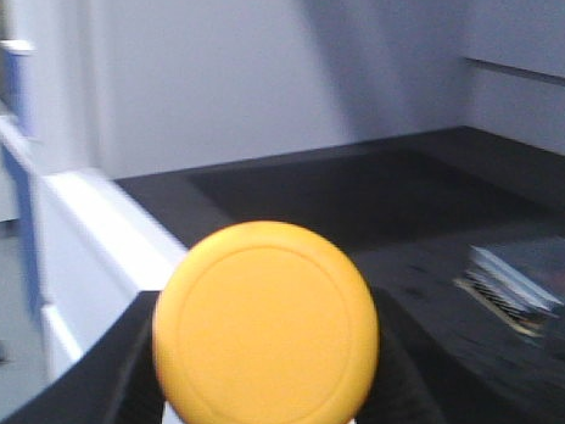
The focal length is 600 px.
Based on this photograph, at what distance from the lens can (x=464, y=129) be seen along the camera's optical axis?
3.464 ft

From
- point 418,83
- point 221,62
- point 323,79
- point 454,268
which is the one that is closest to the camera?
point 454,268

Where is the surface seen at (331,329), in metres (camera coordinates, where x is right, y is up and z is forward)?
(0.008, -0.018, 0.095)

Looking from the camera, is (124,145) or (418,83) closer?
(124,145)

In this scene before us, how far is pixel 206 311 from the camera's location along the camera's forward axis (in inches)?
3.73

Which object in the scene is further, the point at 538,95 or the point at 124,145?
the point at 538,95

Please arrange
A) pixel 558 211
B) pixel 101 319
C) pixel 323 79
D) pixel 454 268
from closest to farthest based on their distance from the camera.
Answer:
pixel 454 268 → pixel 101 319 → pixel 558 211 → pixel 323 79

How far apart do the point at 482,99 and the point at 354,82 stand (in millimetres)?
336

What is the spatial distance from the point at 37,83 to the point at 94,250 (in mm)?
231

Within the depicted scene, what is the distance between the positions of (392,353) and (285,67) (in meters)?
0.829

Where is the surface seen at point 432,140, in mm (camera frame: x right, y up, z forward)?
(246, 117, 995)

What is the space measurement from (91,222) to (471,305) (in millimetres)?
385

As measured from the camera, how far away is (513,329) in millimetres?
512

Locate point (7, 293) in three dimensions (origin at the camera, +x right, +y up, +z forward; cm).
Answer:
(-95.9, -28.3, 210.6)

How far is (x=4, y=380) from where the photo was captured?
1703mm

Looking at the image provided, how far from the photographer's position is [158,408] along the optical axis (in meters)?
0.104

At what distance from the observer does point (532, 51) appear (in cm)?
104.7

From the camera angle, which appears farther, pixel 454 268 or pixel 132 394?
pixel 454 268

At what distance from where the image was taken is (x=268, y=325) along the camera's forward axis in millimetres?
94

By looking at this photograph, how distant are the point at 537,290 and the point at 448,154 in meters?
0.430

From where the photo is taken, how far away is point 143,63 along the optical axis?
2.496ft

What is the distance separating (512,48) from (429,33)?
15.6 cm

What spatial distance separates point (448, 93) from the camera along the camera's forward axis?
112.3 cm
